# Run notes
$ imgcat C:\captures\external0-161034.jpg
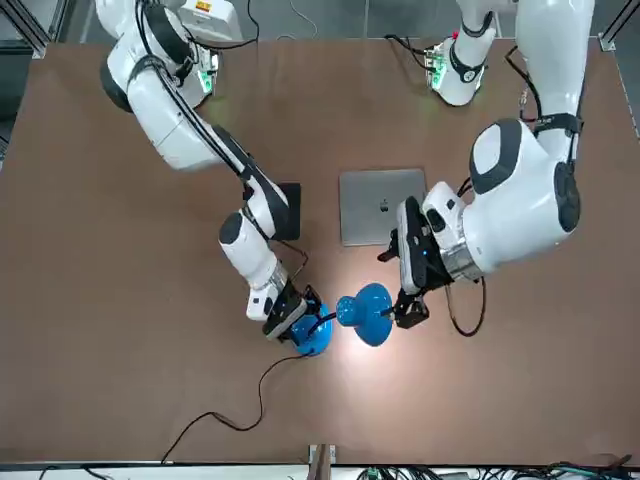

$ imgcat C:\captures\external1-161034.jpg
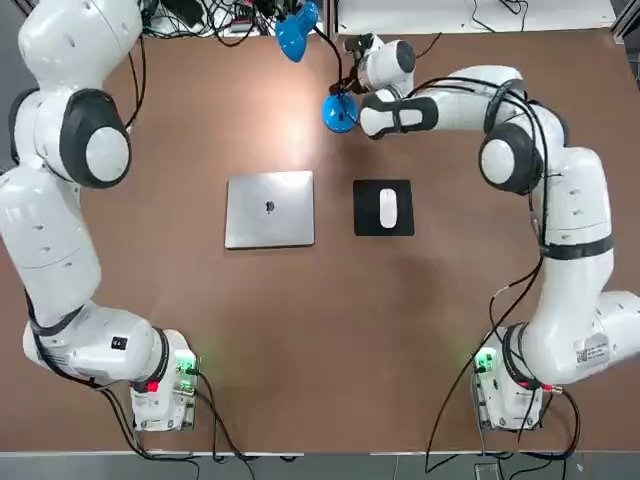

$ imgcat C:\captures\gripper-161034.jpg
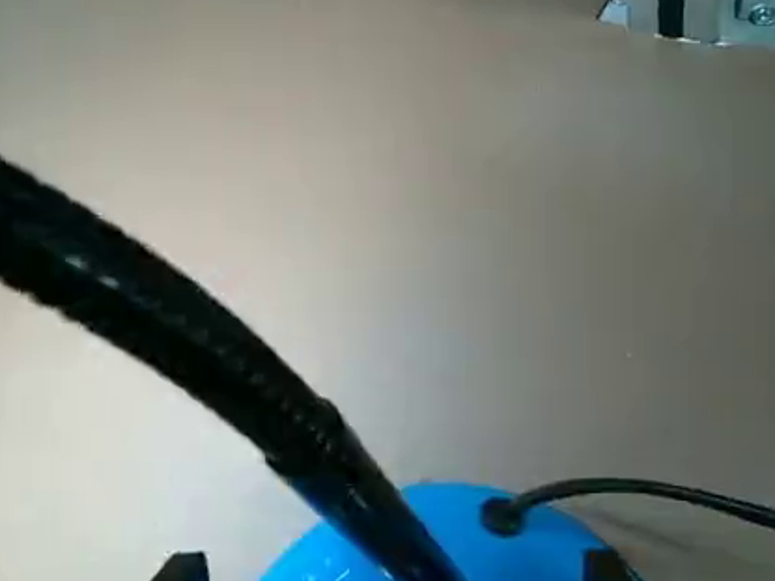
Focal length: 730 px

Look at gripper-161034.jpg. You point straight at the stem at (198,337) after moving 2 cm to the left and 6 cm up.
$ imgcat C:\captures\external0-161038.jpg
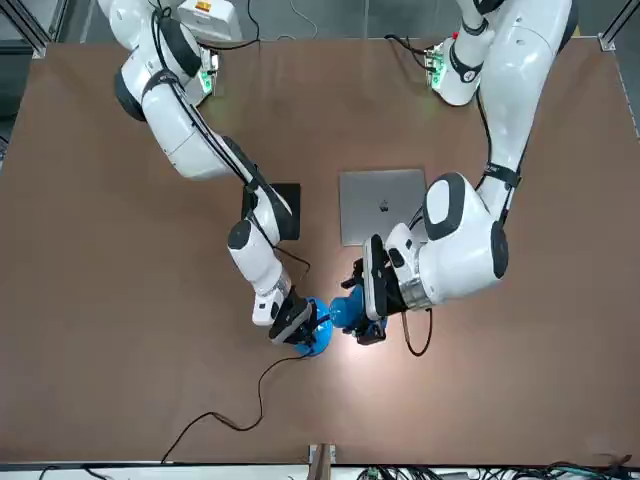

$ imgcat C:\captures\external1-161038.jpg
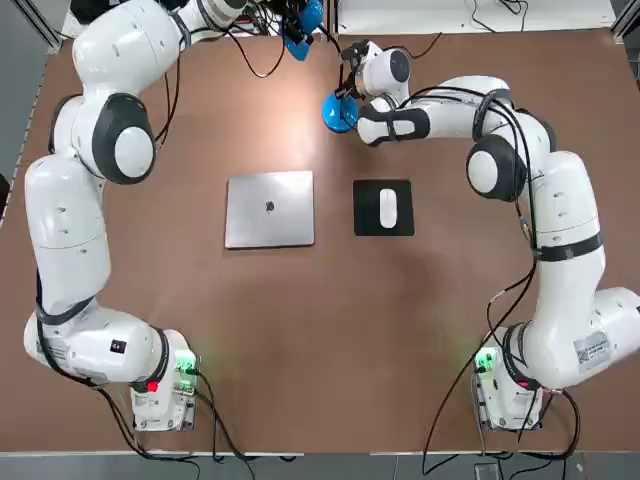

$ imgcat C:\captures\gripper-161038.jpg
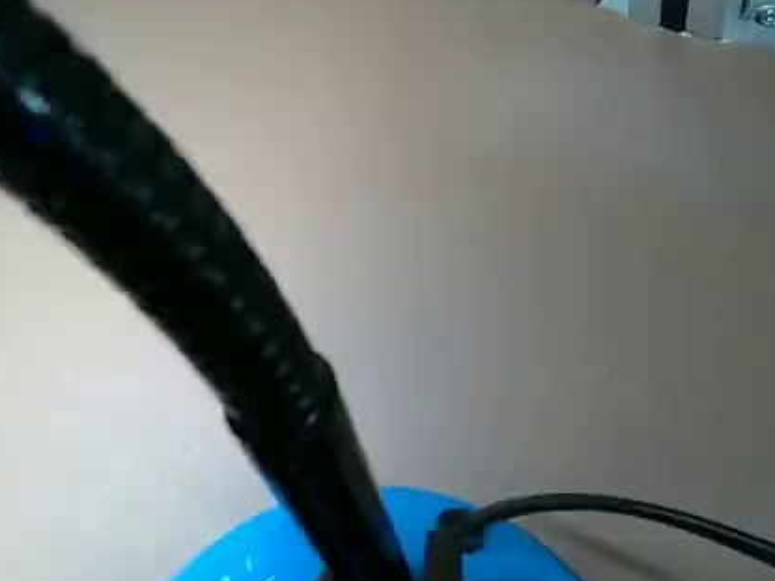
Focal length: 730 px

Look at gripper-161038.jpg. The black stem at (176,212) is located 12 cm from the end effector's fingertips.
